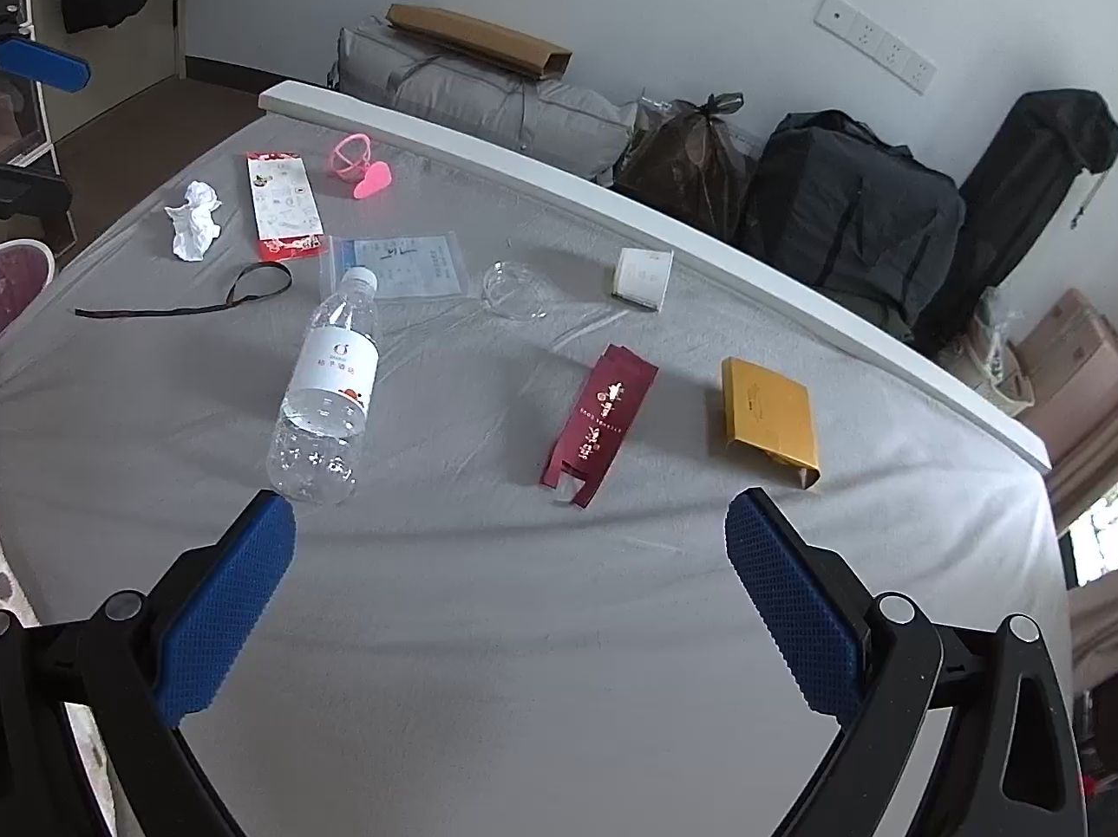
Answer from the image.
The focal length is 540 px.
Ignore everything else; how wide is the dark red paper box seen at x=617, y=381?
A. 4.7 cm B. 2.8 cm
A
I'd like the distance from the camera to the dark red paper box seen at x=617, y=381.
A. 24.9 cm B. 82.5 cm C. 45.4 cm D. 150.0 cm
C
